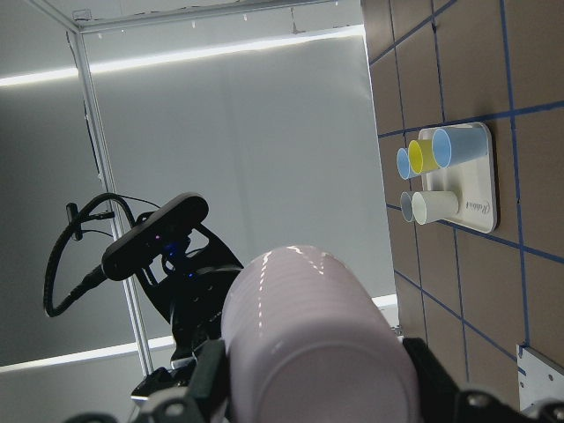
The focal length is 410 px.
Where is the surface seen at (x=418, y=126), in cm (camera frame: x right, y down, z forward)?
(35.1, -22.2, 107.0)

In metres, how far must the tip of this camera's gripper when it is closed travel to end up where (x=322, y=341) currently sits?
0.05

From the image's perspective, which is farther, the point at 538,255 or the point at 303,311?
the point at 538,255

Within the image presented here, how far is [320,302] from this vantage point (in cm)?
12.6

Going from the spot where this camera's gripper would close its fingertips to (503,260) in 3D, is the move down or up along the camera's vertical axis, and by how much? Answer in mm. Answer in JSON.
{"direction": "down", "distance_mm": 37}

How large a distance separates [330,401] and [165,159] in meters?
2.17

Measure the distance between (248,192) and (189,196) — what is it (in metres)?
1.90

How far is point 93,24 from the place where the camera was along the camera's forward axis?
1.28 metres

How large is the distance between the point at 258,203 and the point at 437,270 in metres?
1.27

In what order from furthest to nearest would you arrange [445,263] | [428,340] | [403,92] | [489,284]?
[428,340], [403,92], [445,263], [489,284]

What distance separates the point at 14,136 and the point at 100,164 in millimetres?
1199

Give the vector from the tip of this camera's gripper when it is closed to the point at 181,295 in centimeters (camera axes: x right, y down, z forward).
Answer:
(-8.3, 0.2, 12.8)

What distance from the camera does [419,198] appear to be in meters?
0.94

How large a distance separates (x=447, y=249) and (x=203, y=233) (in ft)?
2.78

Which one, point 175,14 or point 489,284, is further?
point 175,14

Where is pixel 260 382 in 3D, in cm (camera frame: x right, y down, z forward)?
(-0.6, 4.7, 11.2)

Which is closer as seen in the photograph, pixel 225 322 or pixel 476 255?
pixel 225 322

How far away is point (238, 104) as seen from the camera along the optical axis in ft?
6.97

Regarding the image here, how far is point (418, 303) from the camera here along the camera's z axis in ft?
4.21

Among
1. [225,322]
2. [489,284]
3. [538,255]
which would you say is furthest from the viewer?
[489,284]

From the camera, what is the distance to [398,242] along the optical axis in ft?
4.51

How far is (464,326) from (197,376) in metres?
1.02

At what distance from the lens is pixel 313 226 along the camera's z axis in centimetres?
226.9

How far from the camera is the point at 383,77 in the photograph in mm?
1254

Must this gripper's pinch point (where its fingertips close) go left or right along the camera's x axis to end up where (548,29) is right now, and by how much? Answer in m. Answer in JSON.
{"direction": "right", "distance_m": 0.369}

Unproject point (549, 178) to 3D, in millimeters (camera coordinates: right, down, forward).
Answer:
(413, -52, 635)

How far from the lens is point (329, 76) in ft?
6.94
